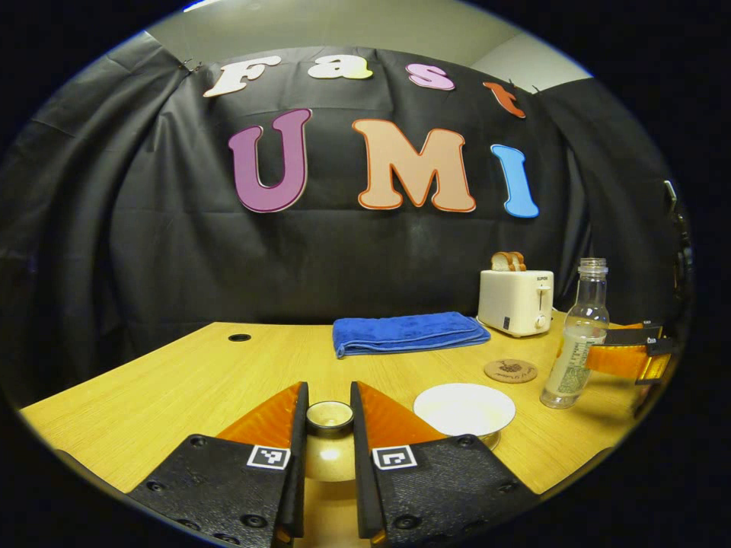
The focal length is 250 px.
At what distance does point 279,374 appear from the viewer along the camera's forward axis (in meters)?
0.324

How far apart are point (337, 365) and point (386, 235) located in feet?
1.285

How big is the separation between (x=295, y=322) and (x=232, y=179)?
50.2 cm

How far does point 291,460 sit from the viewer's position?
5.9cm

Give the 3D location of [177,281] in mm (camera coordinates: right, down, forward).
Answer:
(-510, 24, 523)

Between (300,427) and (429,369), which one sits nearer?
(300,427)

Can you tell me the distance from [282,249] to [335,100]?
577mm

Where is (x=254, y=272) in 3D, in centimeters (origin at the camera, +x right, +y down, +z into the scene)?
(-29.9, -0.4, 61.1)

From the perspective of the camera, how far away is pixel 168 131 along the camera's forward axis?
0.440m

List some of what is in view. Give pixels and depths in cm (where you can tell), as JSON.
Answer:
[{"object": "clear water bottle", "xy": [576, 342]}, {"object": "wooden table", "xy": [186, 381], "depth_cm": 23.9}, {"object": "white teacup", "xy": [464, 409]}, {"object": "round coaster", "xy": [510, 371], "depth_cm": 30.2}, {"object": "teacup lid", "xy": [330, 417], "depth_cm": 10.9}, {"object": "folded blue towel", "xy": [407, 332], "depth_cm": 51.2}]

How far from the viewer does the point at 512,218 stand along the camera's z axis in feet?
2.094

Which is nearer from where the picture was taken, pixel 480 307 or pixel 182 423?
pixel 182 423

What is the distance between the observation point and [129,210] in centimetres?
39.1

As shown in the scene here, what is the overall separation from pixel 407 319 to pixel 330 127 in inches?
25.56

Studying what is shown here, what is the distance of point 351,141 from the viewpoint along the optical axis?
1.957 ft

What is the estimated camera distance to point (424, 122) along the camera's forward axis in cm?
60.9

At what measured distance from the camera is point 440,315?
2.047ft

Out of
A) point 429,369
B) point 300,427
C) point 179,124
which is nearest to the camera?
point 300,427
